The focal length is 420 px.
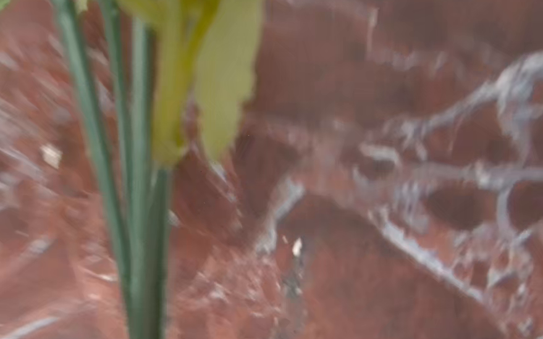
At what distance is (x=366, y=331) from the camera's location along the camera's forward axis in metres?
0.181

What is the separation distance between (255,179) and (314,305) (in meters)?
0.052

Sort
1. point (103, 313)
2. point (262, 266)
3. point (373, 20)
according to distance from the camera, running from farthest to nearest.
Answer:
point (373, 20) > point (262, 266) > point (103, 313)

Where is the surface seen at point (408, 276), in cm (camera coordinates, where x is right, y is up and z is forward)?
(5.0, -4.0, 18.7)

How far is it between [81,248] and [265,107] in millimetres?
90

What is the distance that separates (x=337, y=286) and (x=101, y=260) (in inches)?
3.67

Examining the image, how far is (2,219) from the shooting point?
13.8 centimetres

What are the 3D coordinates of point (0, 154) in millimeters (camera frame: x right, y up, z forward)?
(-103, 6, 140)

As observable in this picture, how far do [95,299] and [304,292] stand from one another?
8.2 cm

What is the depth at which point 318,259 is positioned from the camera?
0.176 meters

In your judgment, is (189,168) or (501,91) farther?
(501,91)

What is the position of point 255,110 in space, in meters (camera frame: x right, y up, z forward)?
(-0.008, 0.022, 0.172)

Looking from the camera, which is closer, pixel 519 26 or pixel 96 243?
pixel 96 243

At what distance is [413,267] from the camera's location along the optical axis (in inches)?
7.41

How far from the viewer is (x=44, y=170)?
5.70 inches

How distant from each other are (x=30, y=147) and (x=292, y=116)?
105mm

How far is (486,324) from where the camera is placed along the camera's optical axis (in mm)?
196

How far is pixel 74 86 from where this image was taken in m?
0.150

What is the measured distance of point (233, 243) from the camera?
0.166m

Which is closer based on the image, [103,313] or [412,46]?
[103,313]

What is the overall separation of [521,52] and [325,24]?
8.0 centimetres

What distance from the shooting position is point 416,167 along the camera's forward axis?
0.627 feet

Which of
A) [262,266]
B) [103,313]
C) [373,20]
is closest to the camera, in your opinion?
[103,313]
